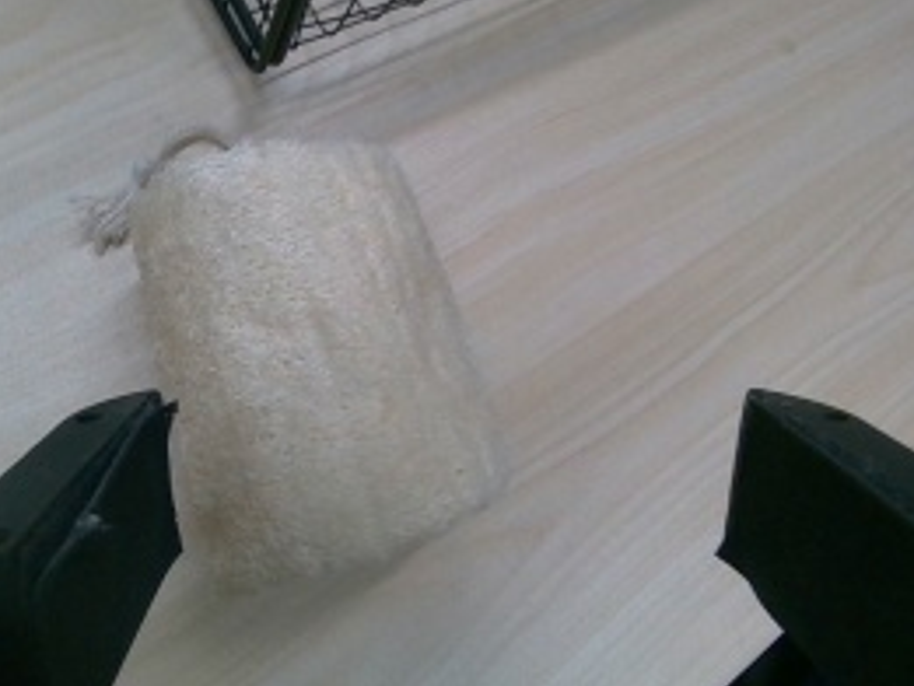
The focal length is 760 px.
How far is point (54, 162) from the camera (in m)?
0.176
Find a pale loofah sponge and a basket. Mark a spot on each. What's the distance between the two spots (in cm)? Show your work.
Pale loofah sponge: at (334, 439), depth ≈ 12.8 cm
Basket: at (288, 5), depth ≈ 15.8 cm
Difference in the image plane ≈ 8.9 cm
Depth difference = 15.8 − 12.8 = 3.0 cm
Distance = √(difference in the image plane² + depth difference²) = √(8.9² + 3.0²) = 9.4 cm
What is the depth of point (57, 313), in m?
0.173
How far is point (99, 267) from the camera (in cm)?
17.7
